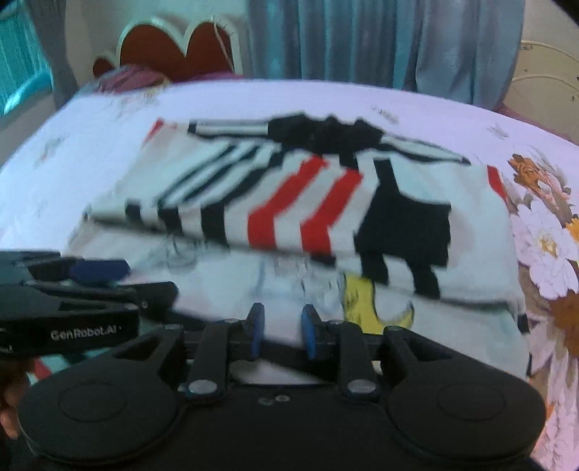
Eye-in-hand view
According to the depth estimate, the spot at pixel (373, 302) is 16.7 cm from the camera.
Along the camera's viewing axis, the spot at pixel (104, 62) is 141.1 cm out.
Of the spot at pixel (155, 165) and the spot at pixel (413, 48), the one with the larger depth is the spot at pixel (413, 48).
